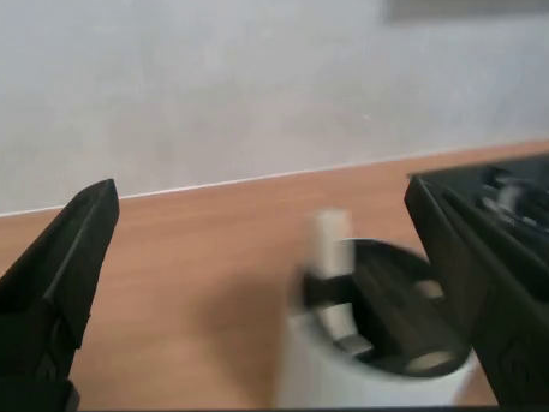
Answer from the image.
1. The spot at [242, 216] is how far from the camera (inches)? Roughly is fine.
29 in
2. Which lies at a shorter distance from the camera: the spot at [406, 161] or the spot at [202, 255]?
The spot at [202, 255]
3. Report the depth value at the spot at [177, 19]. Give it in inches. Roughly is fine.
25 in
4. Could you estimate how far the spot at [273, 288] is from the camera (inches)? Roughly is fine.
23 in
